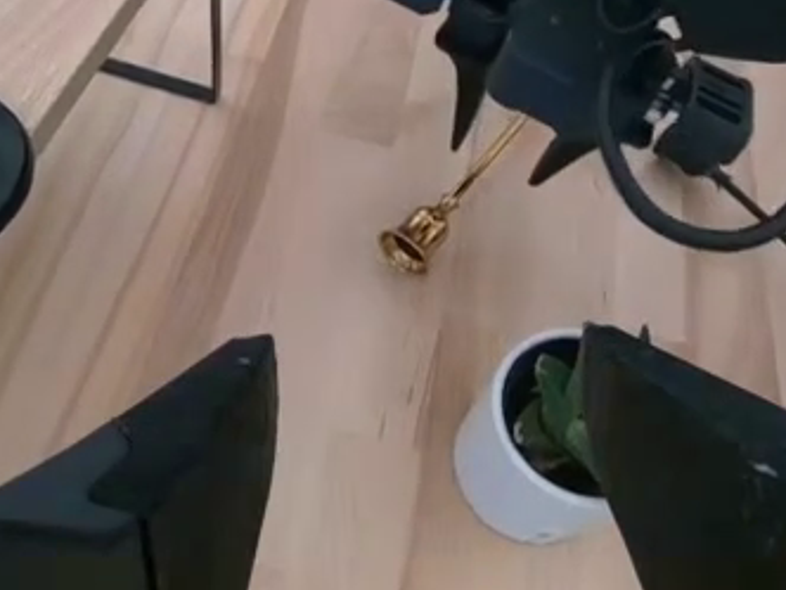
The lateral correction needed for the small white pot at pixel (x=526, y=508) is to the right.
To be level with the gold holder at pixel (x=410, y=240), the gripper must still advance 10.8 inches.
Along the tool axis, the small white pot at pixel (x=526, y=508) sits beyond the tool tip by 6.3 inches.
For the arm to point straight at the small white pot at pixel (x=526, y=508), its up/down shift in the gripper's own frame is 6.2 inches down.
